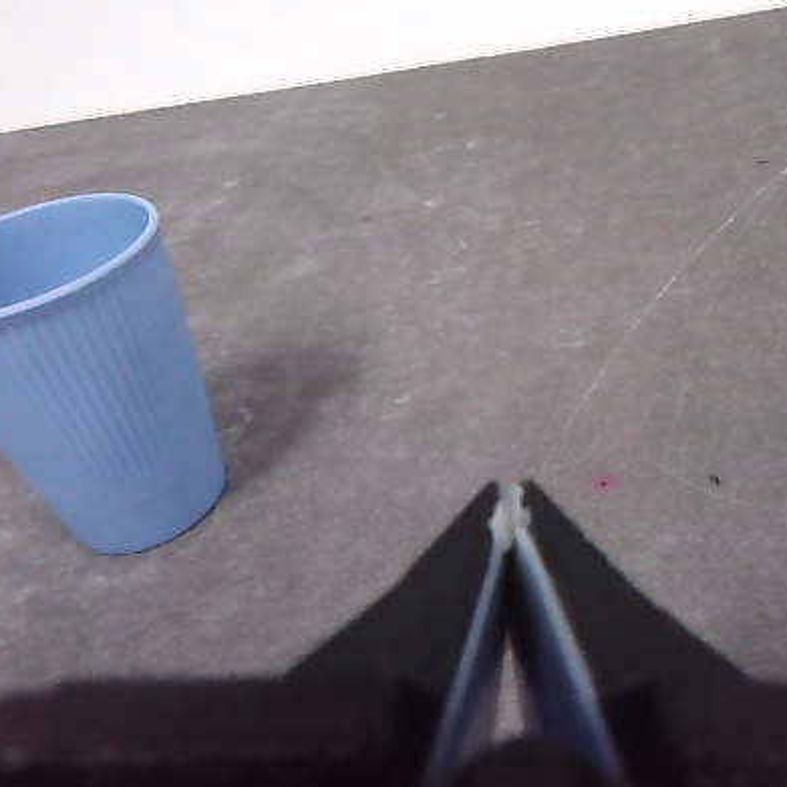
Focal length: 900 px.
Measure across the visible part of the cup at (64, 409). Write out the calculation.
Physical size ≈ 11.9 cm
Edges: (9, 214), (104, 551)
Size in pixels = √((104 - 9)² + (551 - 214)²) = 350 px
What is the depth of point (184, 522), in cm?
31.9
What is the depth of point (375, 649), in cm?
8.3
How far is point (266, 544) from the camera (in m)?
0.309
